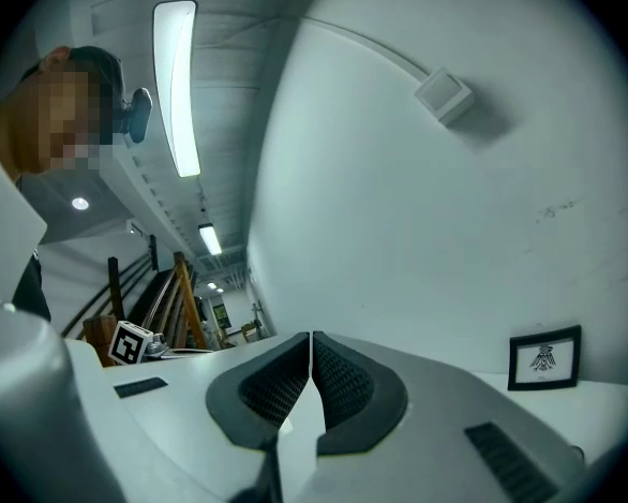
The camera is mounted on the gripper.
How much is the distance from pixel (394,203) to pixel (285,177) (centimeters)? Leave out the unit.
68
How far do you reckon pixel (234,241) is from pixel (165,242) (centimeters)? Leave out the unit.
140
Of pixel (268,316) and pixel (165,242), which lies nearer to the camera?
pixel (165,242)
